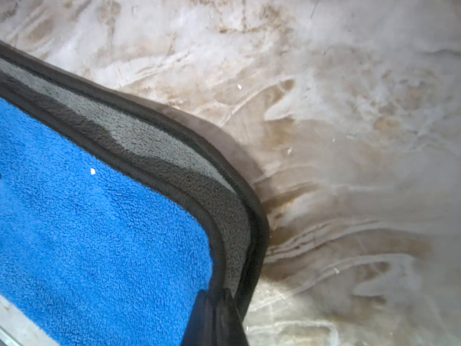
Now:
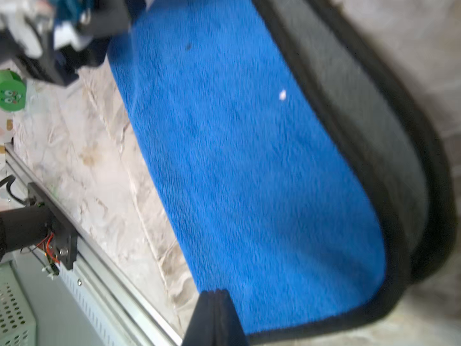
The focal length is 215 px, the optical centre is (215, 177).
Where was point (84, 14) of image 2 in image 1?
moved
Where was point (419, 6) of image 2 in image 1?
[353, 112]
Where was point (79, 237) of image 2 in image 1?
out of view
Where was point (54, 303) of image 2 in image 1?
out of view
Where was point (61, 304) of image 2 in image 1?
out of view
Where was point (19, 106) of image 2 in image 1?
out of view
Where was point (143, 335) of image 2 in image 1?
out of view
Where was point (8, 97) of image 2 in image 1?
out of view
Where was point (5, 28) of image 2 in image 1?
out of view
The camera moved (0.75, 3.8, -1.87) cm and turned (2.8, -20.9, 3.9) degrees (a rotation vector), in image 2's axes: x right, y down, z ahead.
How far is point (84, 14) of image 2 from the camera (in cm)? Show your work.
Match in image 1: it moved, so can't triangulate
Depth by eye ≈ 10.9 cm
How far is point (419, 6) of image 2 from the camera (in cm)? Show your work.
Match in image 1: (353, 112)
Lens distortion: small, but non-square pixels can throw off triangulation
Depth by eye ≈ 9.0 cm
